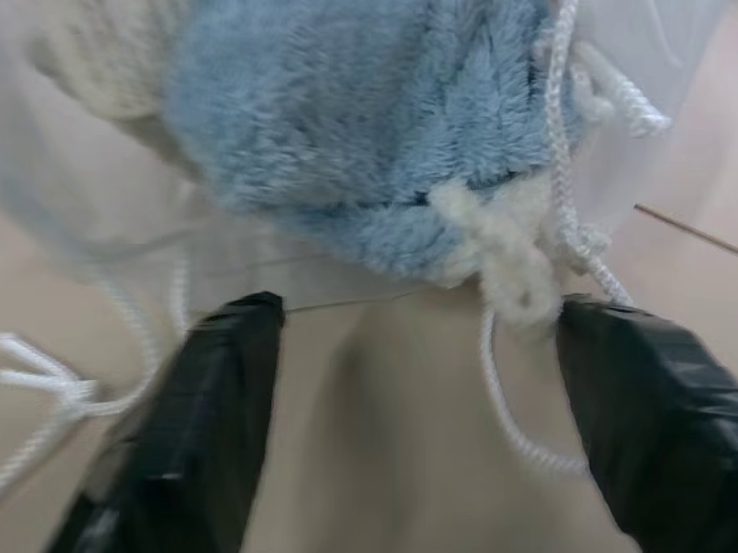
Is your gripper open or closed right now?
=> Open
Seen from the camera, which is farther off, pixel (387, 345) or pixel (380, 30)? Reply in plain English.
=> Of pixel (387, 345) and pixel (380, 30), the one farther from the camera is pixel (387, 345).
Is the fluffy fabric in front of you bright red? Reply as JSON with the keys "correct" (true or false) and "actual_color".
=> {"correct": false, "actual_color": "light blue"}
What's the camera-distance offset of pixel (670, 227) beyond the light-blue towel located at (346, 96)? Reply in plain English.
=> The difference in camera distance, pixel (670, 227) minus the light-blue towel located at (346, 96), is 6.0 centimeters.
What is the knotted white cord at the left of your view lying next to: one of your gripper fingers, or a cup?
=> One of the gripper fingers
